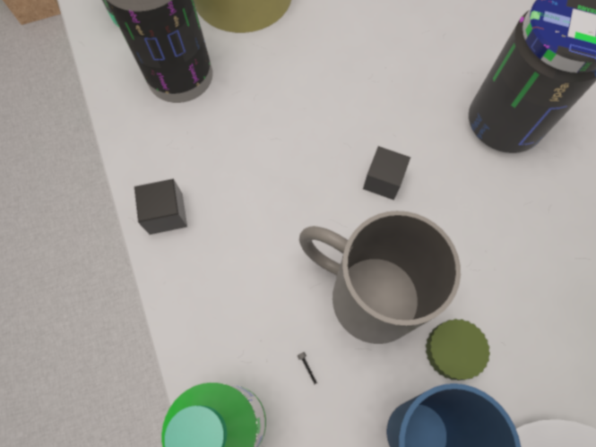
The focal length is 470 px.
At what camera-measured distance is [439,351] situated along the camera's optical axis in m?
0.365

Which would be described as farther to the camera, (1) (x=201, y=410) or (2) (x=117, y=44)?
(2) (x=117, y=44)

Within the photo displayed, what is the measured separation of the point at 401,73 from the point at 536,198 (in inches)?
7.04

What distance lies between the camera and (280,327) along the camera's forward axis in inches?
15.32

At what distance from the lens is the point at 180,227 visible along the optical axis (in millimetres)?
417

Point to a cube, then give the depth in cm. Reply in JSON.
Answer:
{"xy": [386, 173], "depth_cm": 40.3}

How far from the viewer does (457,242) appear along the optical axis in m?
0.413

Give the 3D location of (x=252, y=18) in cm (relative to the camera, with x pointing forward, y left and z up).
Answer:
(47.7, 4.6, 20.7)

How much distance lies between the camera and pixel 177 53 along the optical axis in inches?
15.88

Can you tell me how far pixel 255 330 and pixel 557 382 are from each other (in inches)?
9.64

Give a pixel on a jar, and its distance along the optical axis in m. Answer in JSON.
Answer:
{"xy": [546, 67], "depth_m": 0.337}

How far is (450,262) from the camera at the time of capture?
0.303 meters

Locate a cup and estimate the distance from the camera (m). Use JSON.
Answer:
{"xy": [455, 442], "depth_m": 0.339}

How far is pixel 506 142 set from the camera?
42.2 centimetres

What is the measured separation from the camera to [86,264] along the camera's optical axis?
132.5cm

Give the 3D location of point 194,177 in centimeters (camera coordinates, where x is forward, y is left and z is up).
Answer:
(43.7, 9.5, 4.2)

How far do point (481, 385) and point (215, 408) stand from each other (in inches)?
8.74

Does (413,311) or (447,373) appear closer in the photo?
(447,373)

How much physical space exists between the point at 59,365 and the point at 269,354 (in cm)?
107.2
